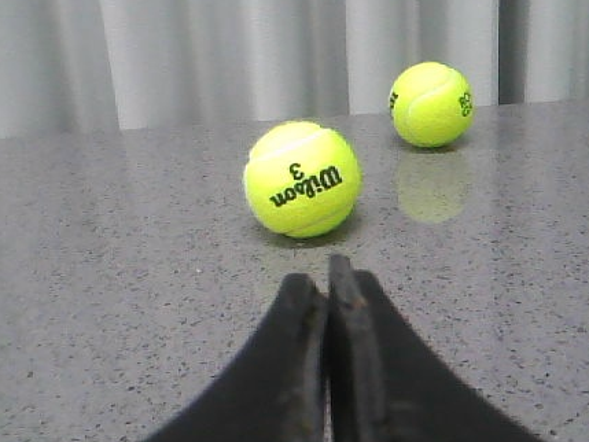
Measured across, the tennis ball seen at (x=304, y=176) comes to 64 mm.
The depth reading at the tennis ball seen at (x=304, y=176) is 364 mm.
